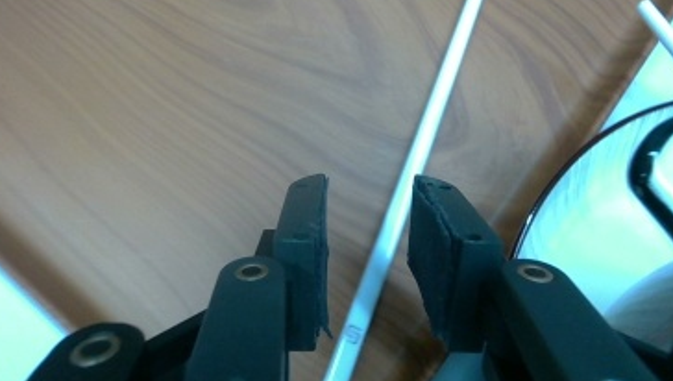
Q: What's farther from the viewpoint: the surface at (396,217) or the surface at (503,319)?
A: the surface at (396,217)
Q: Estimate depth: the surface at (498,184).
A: approx. 5.6 inches
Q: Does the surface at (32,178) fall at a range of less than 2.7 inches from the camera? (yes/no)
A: no
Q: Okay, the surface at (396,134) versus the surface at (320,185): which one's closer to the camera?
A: the surface at (320,185)
